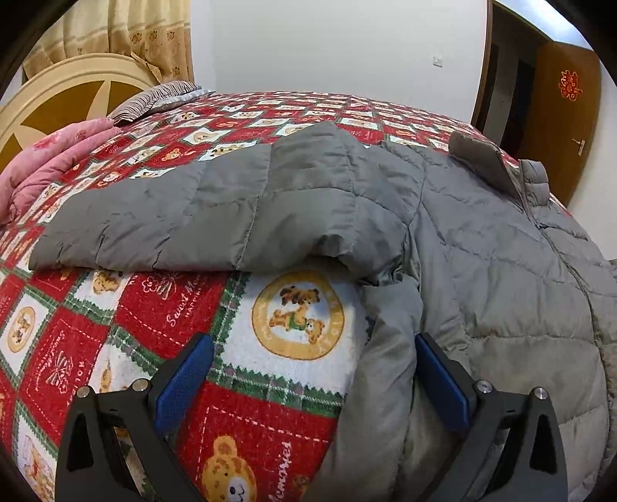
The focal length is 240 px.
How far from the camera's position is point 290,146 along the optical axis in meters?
0.189

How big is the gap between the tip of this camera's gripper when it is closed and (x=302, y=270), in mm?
33

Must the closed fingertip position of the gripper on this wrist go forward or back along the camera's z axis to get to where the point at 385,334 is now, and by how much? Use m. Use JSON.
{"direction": "back", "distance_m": 0.035}

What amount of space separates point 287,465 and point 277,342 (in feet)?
0.186

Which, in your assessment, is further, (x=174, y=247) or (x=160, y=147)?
(x=160, y=147)

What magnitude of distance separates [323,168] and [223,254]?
0.283 feet

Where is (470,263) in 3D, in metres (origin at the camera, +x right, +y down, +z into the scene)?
(0.100, -0.002, 0.125)

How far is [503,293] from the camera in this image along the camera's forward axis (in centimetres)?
10.5

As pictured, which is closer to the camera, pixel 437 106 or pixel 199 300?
pixel 199 300

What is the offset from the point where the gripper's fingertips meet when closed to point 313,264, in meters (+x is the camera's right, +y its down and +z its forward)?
(0.002, -0.036, 0.011)

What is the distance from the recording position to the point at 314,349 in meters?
0.105

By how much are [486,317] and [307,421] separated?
0.324 feet

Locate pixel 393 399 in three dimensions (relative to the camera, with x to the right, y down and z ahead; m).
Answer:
(0.032, 0.052, 0.078)

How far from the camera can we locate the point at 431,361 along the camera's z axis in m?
0.082

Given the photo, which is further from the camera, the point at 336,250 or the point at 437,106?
the point at 437,106

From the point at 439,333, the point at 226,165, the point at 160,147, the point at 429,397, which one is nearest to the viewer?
the point at 429,397

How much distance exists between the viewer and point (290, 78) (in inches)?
62.07

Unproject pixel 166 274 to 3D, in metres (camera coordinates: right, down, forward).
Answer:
(-0.090, 0.006, 0.129)

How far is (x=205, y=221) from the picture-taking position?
13.9cm

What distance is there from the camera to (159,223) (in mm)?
141

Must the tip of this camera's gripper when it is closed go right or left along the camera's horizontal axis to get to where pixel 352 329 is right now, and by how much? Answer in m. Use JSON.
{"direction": "right", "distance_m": 0.021}

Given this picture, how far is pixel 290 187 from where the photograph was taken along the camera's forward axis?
0.141 meters

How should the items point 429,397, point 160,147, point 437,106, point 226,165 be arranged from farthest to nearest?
point 437,106 → point 160,147 → point 226,165 → point 429,397

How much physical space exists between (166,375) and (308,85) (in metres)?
2.210

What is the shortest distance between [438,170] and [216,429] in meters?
0.285

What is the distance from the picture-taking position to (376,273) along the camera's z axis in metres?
0.120
